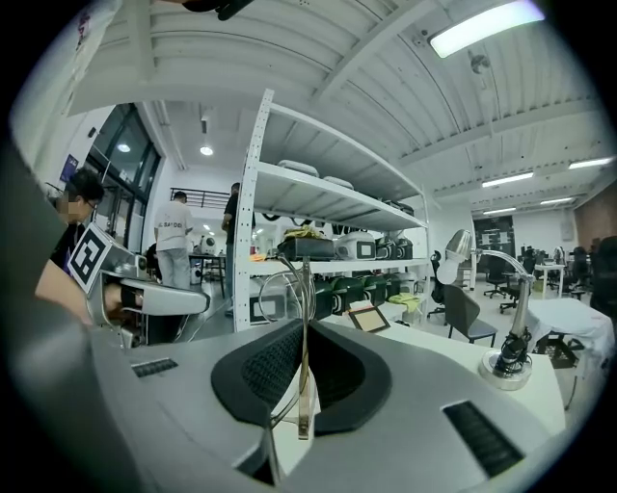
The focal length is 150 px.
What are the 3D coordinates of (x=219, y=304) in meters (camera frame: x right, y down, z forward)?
(-1.351, 0.916, 1.928)

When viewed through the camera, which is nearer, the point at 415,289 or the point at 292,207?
the point at 292,207

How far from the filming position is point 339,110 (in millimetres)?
1503

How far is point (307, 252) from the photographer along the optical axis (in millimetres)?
739

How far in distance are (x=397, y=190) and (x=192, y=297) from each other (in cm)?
200.5

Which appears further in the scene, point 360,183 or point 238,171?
point 238,171

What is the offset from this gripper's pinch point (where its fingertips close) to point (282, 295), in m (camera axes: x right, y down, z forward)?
(-0.143, 0.246, 0.723)

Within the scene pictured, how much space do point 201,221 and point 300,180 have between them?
21.038 feet

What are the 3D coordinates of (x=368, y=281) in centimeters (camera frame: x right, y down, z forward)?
(50.8, 31.2, 115.4)

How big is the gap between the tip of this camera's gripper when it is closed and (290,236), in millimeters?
674

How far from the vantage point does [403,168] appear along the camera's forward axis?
8.298 ft

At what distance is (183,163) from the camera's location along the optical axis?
180.69 inches

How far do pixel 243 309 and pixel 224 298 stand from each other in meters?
2.23

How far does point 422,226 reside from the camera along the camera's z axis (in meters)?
1.45

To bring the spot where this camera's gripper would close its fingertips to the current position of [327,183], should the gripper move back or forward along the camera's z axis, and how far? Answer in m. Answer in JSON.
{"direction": "forward", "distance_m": 0.639}

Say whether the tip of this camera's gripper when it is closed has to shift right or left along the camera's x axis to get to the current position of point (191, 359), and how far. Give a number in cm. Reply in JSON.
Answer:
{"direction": "left", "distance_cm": 4.5}

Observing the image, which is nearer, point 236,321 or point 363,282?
point 236,321

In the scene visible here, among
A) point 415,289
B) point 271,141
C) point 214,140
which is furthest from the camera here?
point 214,140

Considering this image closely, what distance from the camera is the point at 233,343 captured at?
6.5 centimetres

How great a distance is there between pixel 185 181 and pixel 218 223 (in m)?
2.44

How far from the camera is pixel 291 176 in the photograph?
2.110 feet

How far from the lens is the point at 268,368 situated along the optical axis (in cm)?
6.2

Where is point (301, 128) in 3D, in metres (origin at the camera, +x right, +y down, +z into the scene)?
(-0.046, -0.757, 0.802)

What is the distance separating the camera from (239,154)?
4.86 m

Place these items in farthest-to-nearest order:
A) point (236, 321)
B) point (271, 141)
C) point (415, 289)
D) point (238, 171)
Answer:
1. point (238, 171)
2. point (415, 289)
3. point (271, 141)
4. point (236, 321)

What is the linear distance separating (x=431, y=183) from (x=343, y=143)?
11.931 feet

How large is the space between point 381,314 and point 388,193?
5.336ft
